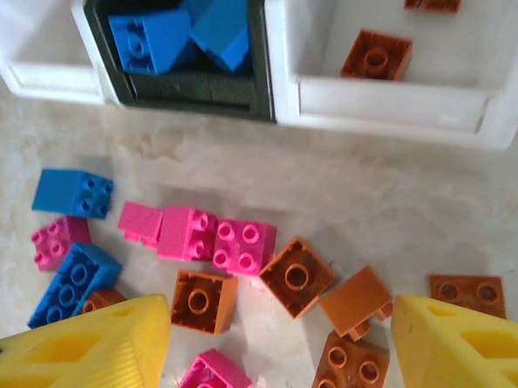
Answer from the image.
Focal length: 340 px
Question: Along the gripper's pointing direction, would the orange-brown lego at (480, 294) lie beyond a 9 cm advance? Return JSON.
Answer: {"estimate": false}

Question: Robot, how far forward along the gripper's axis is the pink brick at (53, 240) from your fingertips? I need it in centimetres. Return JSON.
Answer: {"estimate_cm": 13.6}

